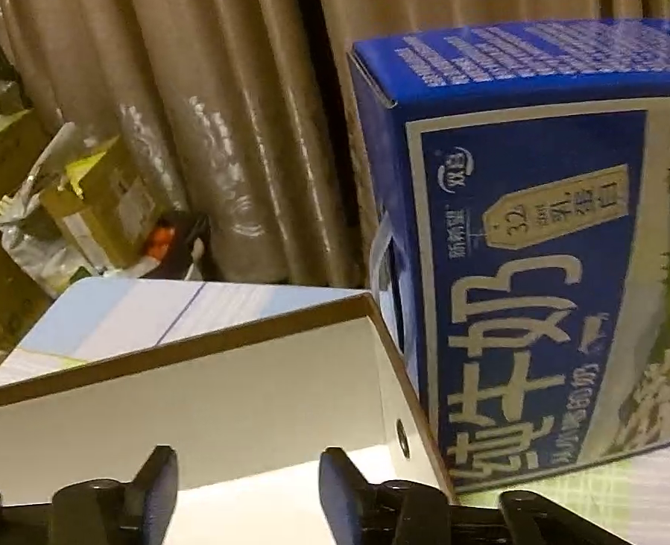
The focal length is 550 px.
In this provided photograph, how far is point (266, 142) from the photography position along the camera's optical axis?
137.8 cm

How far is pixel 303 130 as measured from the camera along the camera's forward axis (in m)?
1.31

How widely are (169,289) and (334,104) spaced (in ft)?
3.08

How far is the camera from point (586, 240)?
19.5 centimetres

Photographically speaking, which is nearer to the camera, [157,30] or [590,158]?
[590,158]

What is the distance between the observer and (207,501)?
30.7 cm

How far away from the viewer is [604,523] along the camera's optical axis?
10.20 inches

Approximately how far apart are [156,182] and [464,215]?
148.2 cm

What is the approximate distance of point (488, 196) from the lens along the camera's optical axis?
182 millimetres

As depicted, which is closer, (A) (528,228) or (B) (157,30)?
(A) (528,228)

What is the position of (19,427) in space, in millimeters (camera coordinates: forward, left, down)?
(257, 168, 82)

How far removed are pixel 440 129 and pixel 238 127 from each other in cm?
135.5

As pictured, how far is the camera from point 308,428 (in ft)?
0.99

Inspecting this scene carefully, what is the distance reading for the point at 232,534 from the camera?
0.29 meters

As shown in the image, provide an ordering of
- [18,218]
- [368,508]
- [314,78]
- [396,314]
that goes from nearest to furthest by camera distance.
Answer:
[368,508], [396,314], [18,218], [314,78]

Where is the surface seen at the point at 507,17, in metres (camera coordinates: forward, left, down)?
(1.082, -0.388, -0.551)

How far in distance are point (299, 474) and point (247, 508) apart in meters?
0.04
